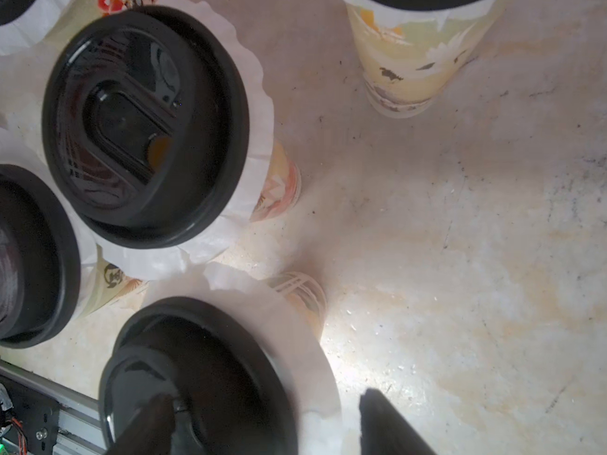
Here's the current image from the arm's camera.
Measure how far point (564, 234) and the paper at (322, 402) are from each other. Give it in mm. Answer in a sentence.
A straight line from point (564, 234) to the paper at (322, 402) would be 236 mm long.
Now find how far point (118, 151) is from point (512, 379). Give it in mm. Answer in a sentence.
The vector from point (512, 379) to point (118, 151) has a length of 308 mm.
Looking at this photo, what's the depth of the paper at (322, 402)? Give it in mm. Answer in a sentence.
Along the camera's viewing axis, the paper at (322, 402) is 116 mm out.
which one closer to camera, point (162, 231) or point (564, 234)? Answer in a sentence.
Measured from the camera, the closer of point (162, 231) and point (564, 234) is point (162, 231).
